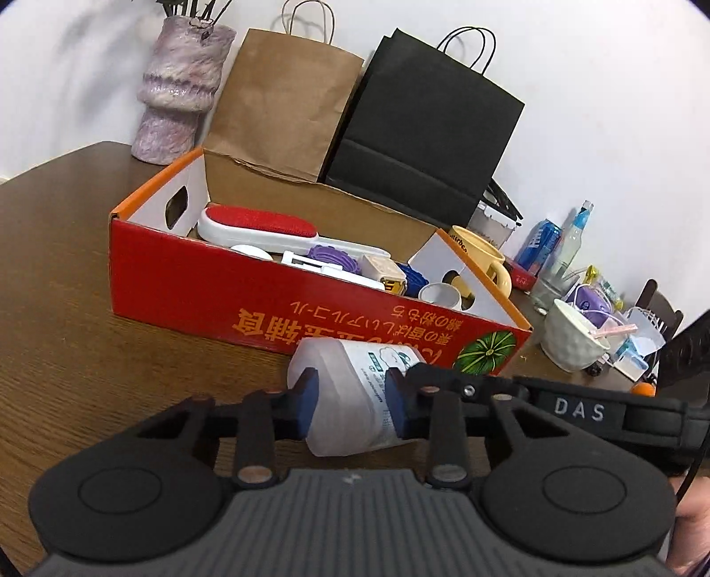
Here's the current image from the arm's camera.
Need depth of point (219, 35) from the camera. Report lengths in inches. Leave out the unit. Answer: 14
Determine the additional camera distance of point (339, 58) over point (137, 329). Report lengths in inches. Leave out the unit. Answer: 10
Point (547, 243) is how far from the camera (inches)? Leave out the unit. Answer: 26
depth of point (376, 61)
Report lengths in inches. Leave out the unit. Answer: 16
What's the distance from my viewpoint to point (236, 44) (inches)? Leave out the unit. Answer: 17
